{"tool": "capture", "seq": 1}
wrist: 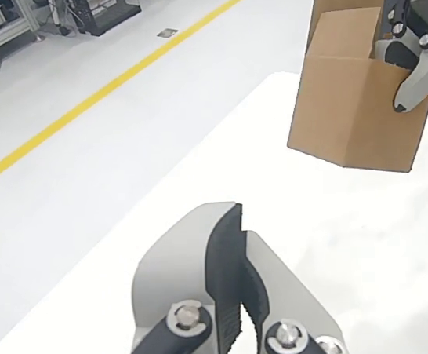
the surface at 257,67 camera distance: 89.9 inches.
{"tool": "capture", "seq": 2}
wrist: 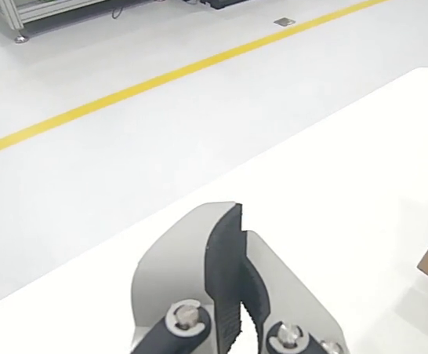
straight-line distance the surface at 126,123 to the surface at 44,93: 23.7 inches.
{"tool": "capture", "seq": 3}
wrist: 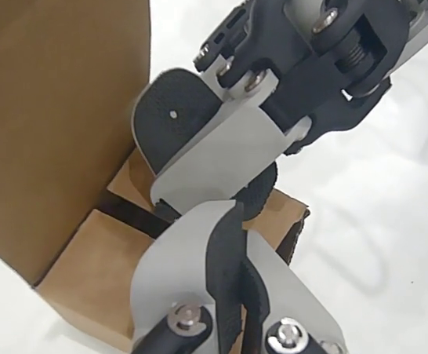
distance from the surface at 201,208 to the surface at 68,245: 2.1 inches.
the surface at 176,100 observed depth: 5.3 inches.
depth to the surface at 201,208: 4.5 inches.
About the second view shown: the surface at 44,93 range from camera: 86.2 inches.
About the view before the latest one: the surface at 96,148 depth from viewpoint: 70.1 inches.
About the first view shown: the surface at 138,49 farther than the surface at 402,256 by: 87.9 inches.
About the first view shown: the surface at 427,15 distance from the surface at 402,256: 11.7 inches.
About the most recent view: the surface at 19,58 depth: 3.1 inches.
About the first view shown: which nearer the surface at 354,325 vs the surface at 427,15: The surface at 427,15.
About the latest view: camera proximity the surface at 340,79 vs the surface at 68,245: The surface at 340,79.
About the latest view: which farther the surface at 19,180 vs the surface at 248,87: The surface at 248,87.
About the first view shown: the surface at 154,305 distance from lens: 3.7 inches.
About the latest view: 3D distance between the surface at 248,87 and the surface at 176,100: 1.1 inches.
